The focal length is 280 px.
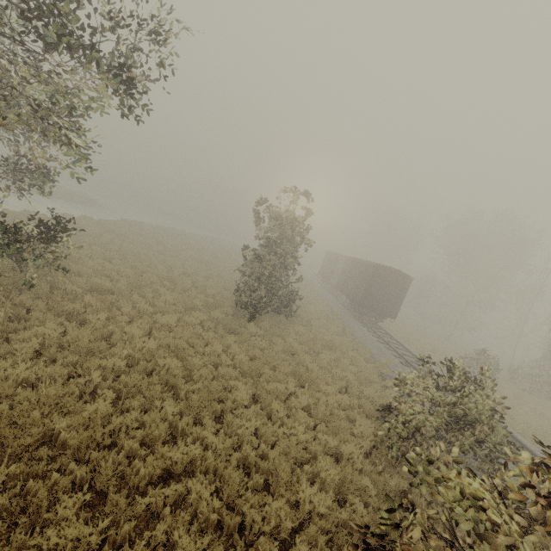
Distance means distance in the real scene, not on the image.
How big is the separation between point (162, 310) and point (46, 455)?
21.5 ft

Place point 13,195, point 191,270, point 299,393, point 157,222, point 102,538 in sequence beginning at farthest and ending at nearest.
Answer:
point 157,222 > point 13,195 > point 191,270 > point 299,393 > point 102,538

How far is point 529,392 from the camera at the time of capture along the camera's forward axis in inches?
814

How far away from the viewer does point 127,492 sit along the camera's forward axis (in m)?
4.60

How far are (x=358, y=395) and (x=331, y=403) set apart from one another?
2.40 meters

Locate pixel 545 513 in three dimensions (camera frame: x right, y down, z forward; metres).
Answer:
(3.03, 2.67, 3.10)

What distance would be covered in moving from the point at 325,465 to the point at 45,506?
5.23 m

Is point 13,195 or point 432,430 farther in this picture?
point 13,195

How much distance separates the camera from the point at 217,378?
28.1 feet

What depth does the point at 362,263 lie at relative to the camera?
79.8 ft

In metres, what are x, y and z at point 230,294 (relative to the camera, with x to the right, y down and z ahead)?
(-2.89, 1.24, 17.61)

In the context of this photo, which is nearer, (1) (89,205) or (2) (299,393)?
(2) (299,393)

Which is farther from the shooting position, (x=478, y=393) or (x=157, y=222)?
(x=157, y=222)

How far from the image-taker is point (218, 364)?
922 centimetres

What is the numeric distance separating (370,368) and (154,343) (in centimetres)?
996

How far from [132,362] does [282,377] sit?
188 inches

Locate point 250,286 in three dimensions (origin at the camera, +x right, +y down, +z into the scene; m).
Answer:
(-1.23, 0.54, 13.82)

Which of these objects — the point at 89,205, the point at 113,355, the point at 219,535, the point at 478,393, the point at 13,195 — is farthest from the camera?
the point at 89,205

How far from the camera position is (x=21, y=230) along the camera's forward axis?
723cm

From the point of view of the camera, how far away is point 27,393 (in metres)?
5.26

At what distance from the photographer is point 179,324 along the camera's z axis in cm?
1084
